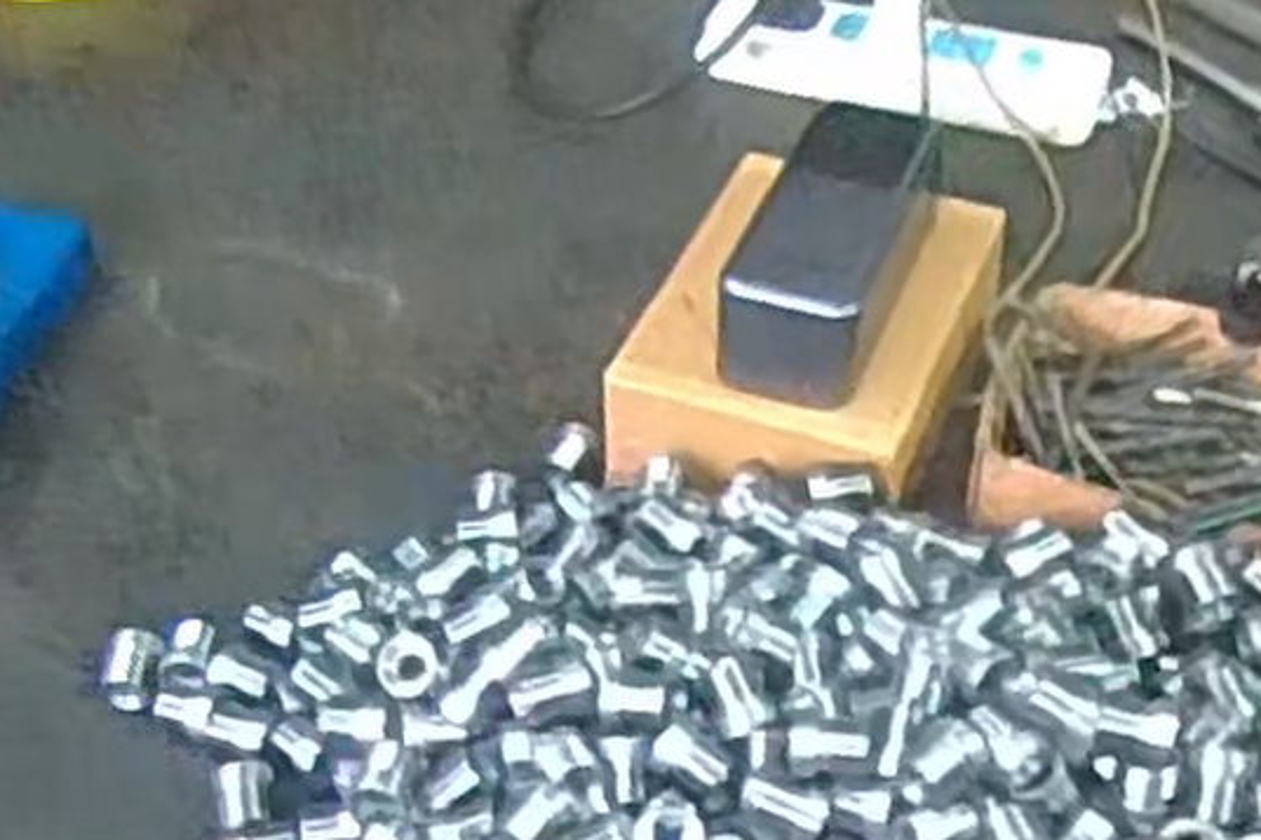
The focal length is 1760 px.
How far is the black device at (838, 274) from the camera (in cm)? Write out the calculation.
Opposite edges: (883, 111), (758, 397)
Physical size ≈ 12.2 cm
Apparent size = √((883 - 758)² + (397 - 111)²) = 312 px
Depth = focal length × physical size / apparent size = 1760 × 12.2 / 312 = 68.8 cm
